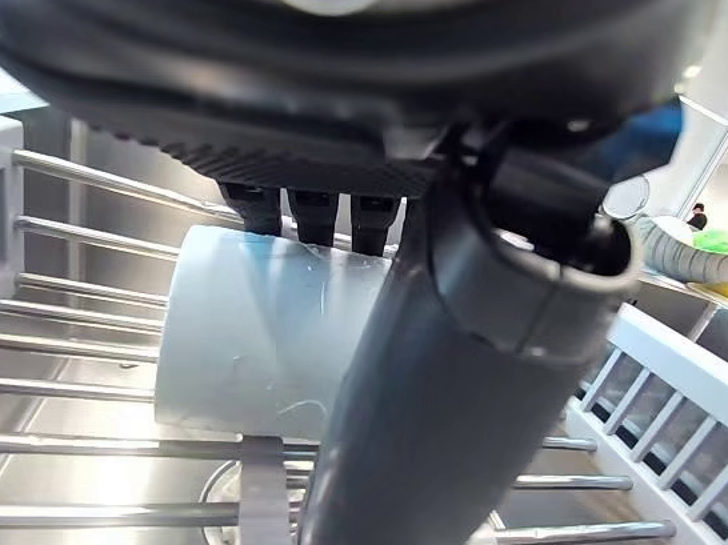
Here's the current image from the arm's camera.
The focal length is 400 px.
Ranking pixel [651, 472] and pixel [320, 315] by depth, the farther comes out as pixel [651, 472].
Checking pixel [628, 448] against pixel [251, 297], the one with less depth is pixel [251, 297].
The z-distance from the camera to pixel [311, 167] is 7.7cm.
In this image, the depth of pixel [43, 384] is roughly 13.2cm.
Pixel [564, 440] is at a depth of 22.9cm.
